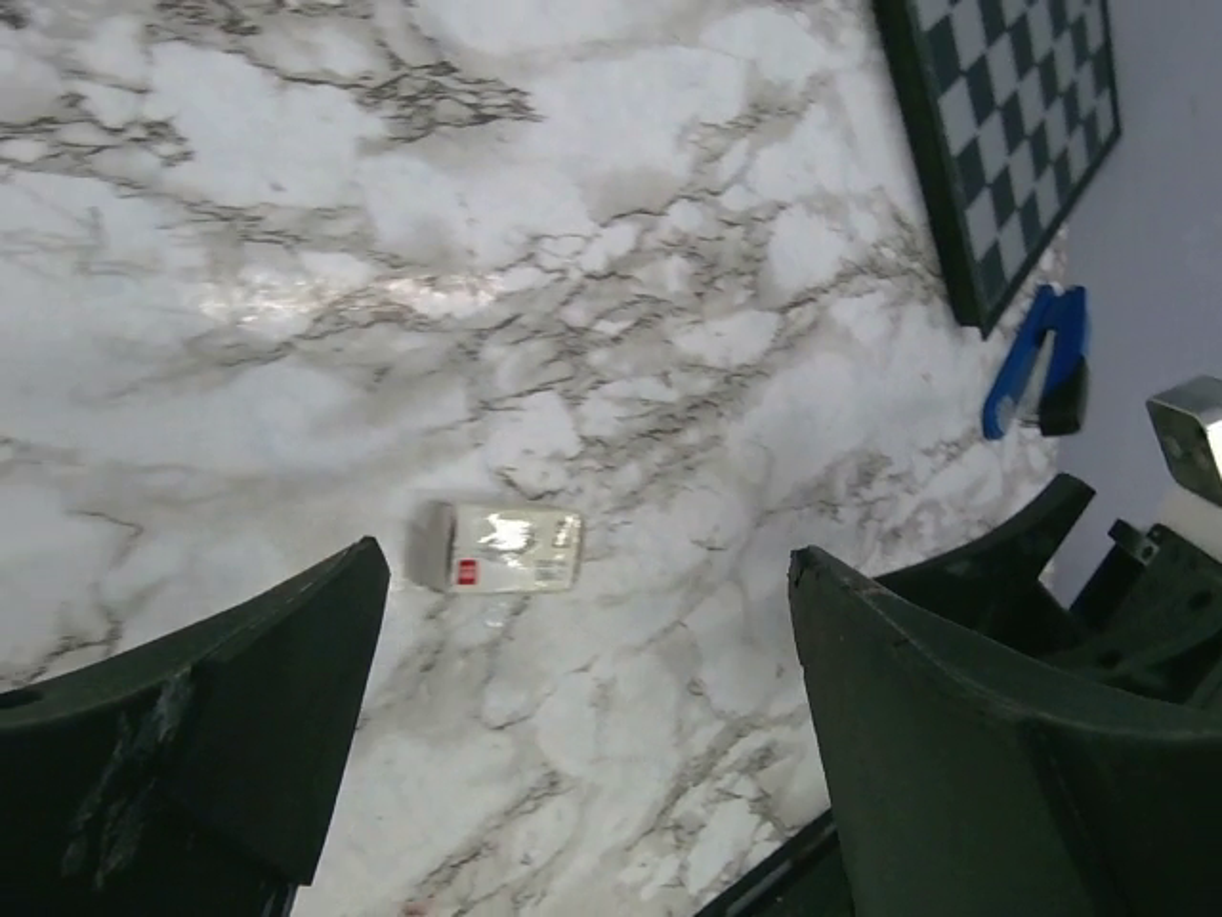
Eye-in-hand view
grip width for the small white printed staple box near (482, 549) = 0.030 meters.
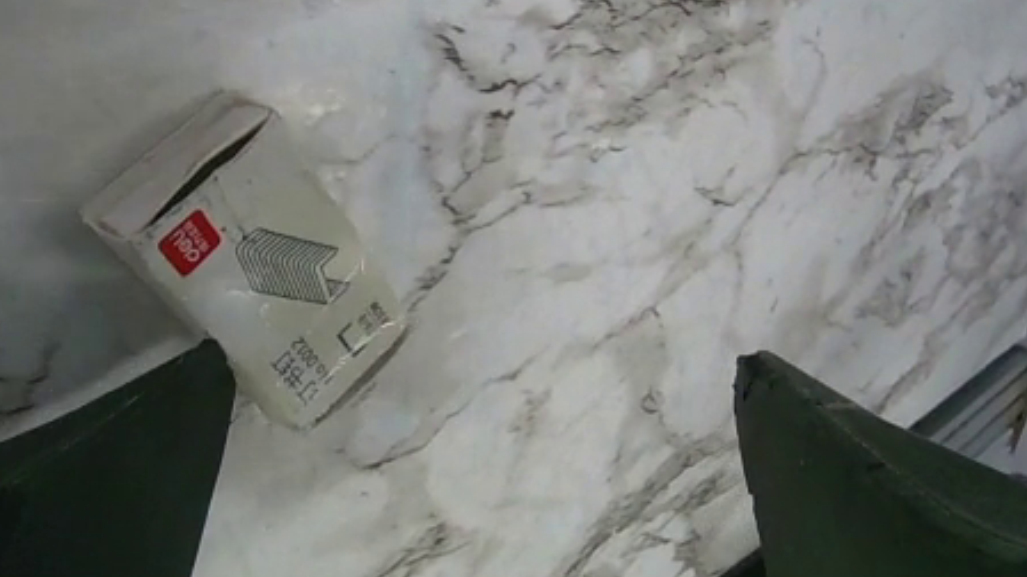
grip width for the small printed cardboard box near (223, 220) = 0.031 meters.
